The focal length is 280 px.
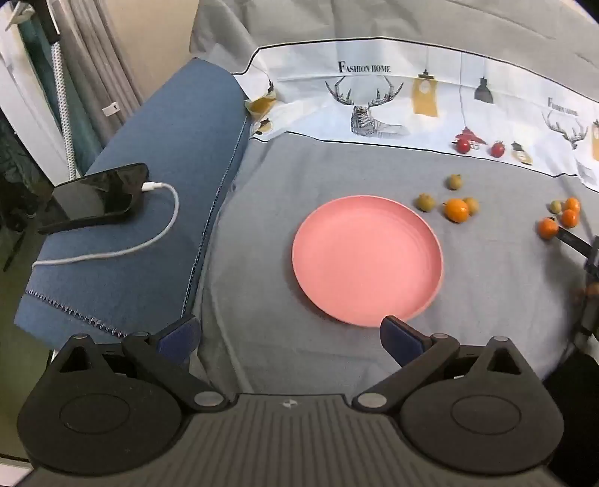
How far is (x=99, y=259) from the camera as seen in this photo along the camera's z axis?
23.1 cm

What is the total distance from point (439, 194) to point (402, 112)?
250mm

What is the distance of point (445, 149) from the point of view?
480mm

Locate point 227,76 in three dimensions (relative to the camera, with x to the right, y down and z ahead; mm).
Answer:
(-135, -357, 482)

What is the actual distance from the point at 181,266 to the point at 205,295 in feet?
0.169

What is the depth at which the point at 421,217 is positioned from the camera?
40.7cm

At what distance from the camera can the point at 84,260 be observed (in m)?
0.227

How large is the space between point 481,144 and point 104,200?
0.690 m

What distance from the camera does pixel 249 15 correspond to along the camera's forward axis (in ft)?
1.455

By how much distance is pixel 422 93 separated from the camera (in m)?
0.529

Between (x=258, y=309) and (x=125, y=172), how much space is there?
0.779 ft

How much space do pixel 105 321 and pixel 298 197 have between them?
334 mm

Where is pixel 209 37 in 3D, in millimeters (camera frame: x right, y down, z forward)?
(-194, -499, 491)

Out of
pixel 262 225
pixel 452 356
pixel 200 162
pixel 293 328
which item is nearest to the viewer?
pixel 452 356

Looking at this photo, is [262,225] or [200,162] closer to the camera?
[200,162]

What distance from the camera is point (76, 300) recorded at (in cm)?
20.6

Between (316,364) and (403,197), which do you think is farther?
(403,197)

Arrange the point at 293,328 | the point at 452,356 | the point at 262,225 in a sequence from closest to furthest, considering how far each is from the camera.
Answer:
the point at 452,356
the point at 293,328
the point at 262,225

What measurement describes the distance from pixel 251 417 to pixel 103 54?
101.6 cm

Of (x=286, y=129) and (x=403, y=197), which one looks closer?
(x=403, y=197)

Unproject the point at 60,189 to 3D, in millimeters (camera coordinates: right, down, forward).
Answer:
(-314, -83, 272)

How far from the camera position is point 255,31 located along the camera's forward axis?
0.470m

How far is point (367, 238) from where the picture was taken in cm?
38.5
